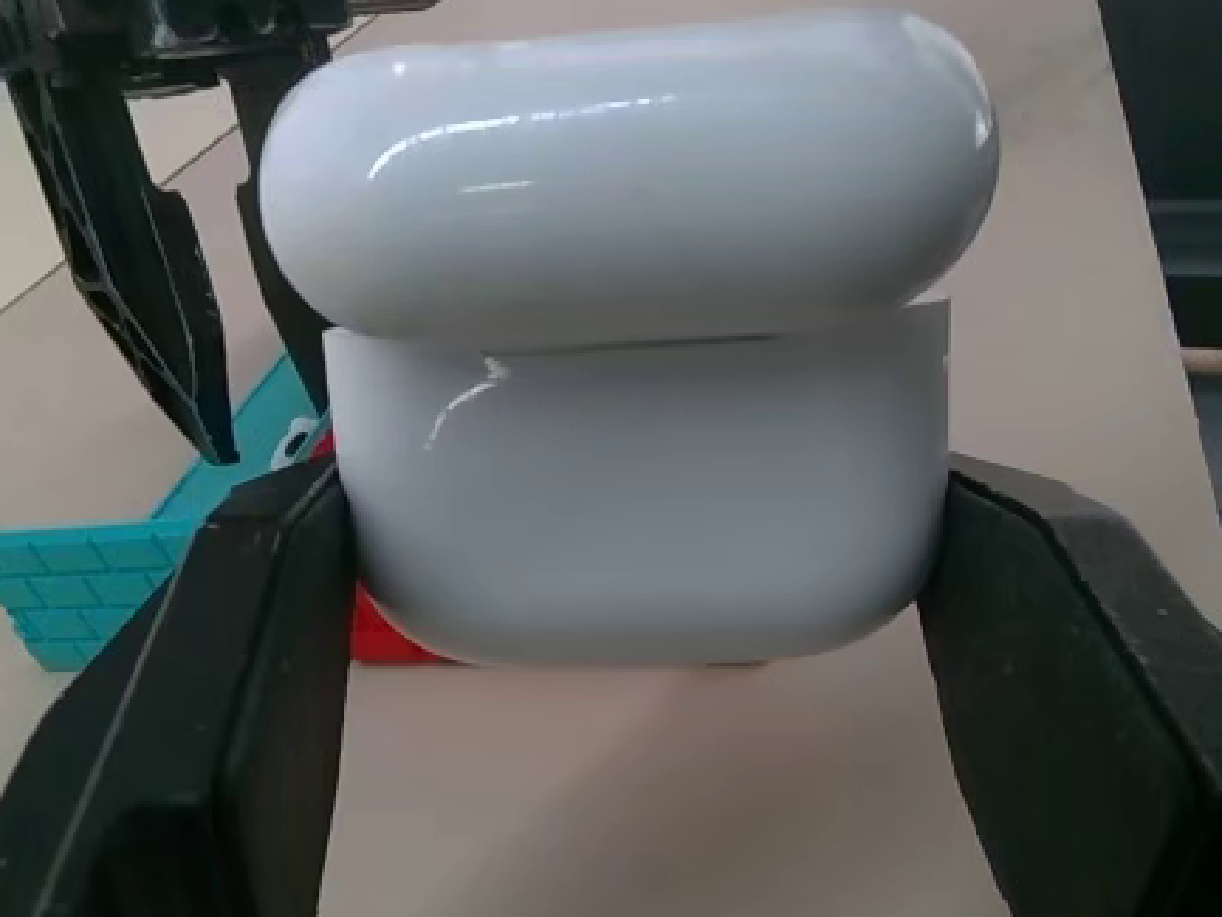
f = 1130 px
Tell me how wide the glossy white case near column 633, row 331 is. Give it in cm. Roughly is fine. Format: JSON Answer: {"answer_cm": 5}
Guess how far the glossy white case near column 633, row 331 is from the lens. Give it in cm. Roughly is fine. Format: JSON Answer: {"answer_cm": 8}
